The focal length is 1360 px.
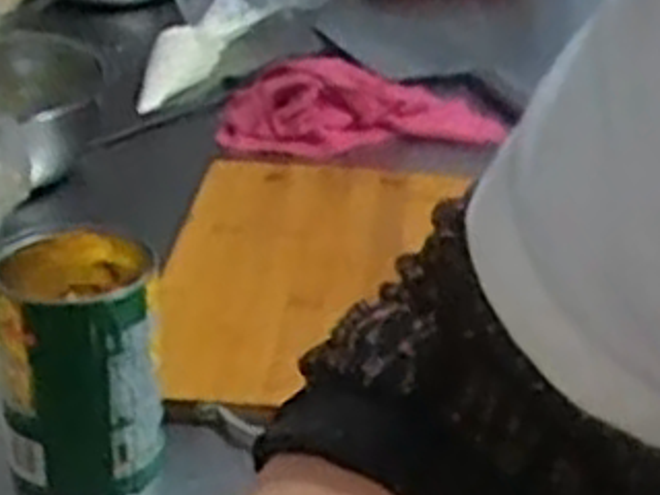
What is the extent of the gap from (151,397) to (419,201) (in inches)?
10.69

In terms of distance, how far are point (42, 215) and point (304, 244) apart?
0.687 ft

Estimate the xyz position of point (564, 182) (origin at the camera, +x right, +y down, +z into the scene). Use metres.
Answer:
(0.053, -0.015, 0.304)

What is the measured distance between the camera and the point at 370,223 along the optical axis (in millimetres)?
827

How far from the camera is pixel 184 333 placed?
74.2 centimetres

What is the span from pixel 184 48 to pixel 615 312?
845mm

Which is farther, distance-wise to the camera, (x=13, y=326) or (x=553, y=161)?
(x=13, y=326)

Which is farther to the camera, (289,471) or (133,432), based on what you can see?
(133,432)

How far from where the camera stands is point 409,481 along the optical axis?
0.31 metres

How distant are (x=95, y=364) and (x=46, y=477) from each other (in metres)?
0.06

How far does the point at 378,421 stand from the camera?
318 millimetres

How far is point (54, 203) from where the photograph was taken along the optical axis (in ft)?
3.07

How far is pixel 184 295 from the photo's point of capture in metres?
0.77

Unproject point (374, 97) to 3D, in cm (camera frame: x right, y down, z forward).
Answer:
(3.4, -11.3, 103.4)

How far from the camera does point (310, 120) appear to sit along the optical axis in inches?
39.57

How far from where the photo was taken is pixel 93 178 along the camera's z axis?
0.98 meters

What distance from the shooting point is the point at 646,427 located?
0.31 metres

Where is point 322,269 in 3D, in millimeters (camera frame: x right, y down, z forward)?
(-4, 13, 784)

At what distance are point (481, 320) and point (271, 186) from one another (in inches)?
22.57

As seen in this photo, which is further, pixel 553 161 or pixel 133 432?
pixel 133 432
